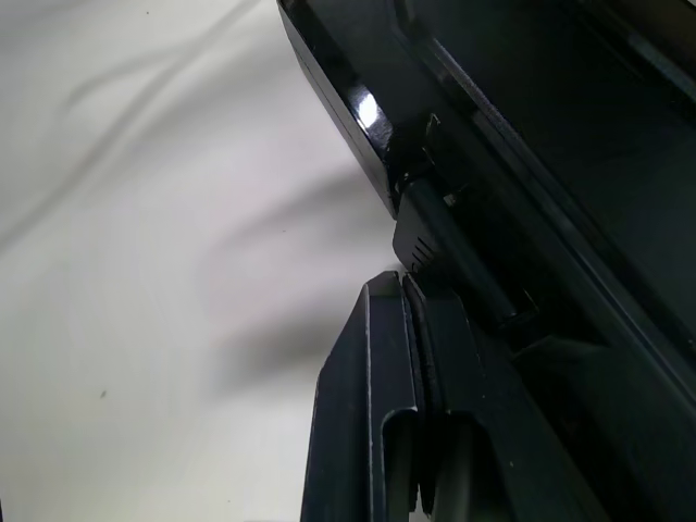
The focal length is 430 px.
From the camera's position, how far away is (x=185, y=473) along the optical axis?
99 mm

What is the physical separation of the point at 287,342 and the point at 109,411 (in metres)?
0.049

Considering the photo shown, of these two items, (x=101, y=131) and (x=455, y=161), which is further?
(x=101, y=131)

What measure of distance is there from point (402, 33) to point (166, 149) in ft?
0.278

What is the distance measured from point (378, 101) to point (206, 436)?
0.085m

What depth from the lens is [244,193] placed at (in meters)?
0.123

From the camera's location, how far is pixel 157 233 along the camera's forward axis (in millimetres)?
125

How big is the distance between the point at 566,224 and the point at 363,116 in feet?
0.139

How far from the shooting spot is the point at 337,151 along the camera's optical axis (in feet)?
0.393

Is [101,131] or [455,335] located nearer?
[455,335]

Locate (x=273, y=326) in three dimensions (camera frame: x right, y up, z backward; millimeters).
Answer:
(-17, -17, -108)

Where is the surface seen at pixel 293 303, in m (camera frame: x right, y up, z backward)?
(-0.012, -0.011, -0.109)

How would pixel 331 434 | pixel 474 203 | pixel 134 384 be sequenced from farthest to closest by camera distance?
pixel 134 384
pixel 474 203
pixel 331 434

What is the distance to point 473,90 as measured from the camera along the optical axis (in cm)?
7.9

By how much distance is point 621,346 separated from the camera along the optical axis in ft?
0.206

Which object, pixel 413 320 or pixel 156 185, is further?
pixel 156 185

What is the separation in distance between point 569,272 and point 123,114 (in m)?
0.147

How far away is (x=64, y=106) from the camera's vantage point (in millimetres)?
154

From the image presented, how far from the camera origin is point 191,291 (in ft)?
0.380

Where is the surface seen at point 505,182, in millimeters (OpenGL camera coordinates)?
(28, 14, -74)

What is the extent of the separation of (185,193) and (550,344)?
0.106 metres

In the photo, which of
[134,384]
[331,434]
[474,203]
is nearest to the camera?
[331,434]

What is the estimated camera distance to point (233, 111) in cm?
13.6
